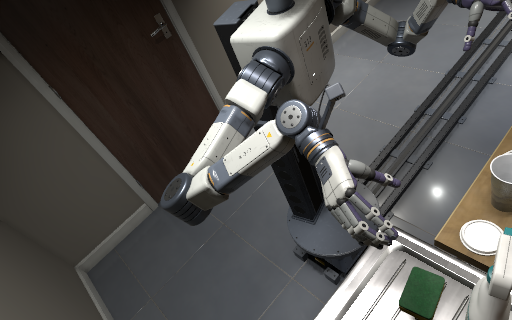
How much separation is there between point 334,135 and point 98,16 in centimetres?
161.6

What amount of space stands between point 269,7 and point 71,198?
1749 millimetres

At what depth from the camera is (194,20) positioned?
2192 millimetres

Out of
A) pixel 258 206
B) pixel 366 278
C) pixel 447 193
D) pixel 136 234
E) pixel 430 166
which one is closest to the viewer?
pixel 366 278

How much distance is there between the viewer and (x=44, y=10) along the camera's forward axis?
5.425 feet

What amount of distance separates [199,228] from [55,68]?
4.043 ft

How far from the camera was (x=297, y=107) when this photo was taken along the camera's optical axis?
1.999 ft

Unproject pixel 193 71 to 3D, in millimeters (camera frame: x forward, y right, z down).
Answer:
(2322, -424, -601)

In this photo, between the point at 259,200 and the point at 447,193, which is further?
the point at 259,200

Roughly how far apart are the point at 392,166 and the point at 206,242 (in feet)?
4.016

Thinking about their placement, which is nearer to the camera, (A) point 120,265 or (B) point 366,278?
(B) point 366,278

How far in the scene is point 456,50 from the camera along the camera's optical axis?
2.565 m

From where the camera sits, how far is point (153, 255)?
2.217 metres

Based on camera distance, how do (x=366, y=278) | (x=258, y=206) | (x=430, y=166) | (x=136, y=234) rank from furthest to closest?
(x=136, y=234) → (x=258, y=206) → (x=430, y=166) → (x=366, y=278)

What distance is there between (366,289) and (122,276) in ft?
6.058

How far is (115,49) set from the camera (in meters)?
1.935

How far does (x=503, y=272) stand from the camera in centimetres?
47.2

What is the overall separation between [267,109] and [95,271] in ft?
5.944

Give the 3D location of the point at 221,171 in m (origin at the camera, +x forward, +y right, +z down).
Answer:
(0.692, -0.070, 0.023)

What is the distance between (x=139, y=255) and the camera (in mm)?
2257

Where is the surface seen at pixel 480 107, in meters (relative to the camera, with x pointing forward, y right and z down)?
(2.137, 1.403, -0.328)

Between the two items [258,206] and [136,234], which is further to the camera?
[136,234]

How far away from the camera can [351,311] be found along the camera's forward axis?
75.6 centimetres
